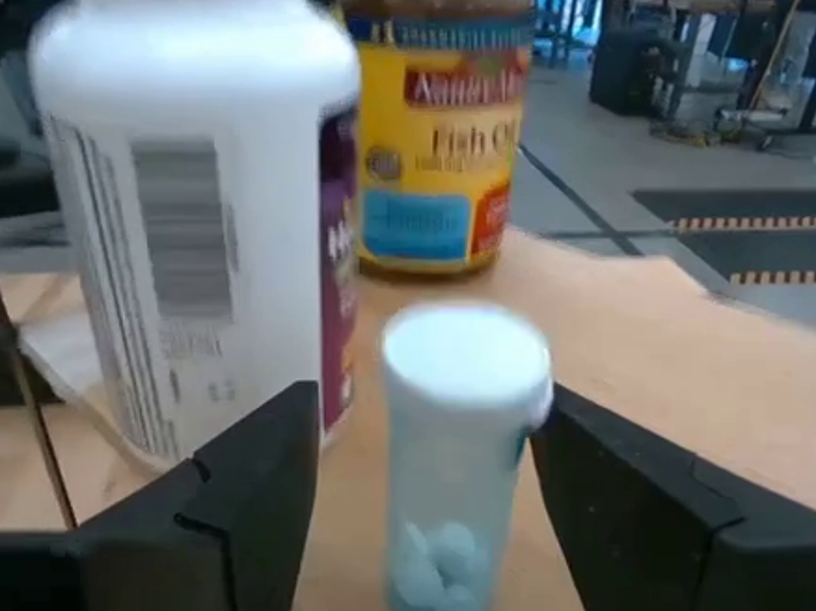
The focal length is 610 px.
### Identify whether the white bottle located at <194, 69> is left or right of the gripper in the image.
Left

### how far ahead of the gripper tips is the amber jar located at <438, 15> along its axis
4.4 inches

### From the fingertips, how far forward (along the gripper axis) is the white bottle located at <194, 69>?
0.4 inches

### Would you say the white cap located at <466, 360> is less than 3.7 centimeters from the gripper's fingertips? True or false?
True

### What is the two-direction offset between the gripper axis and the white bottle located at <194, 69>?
1.6 inches to the left and 2.2 inches up

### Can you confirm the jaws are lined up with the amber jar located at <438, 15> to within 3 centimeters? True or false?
False

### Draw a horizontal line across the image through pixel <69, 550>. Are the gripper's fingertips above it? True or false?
True

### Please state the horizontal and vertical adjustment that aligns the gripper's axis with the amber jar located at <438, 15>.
0.4 inches to the right and 2.8 inches up

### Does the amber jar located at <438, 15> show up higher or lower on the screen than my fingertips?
Higher

